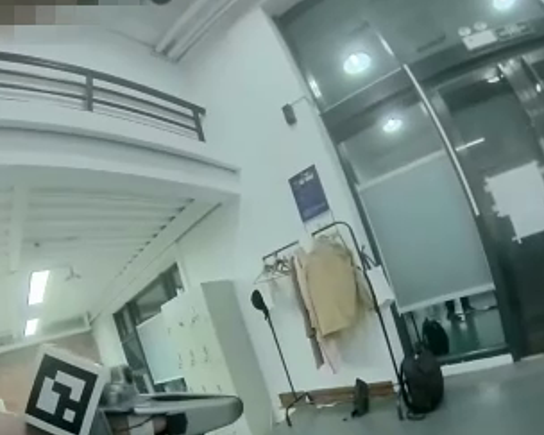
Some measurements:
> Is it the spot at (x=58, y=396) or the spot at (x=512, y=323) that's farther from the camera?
the spot at (x=512, y=323)
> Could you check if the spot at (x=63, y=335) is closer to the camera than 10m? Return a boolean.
true
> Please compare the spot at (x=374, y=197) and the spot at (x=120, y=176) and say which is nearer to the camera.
the spot at (x=120, y=176)
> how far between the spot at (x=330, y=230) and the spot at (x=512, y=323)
1.66m
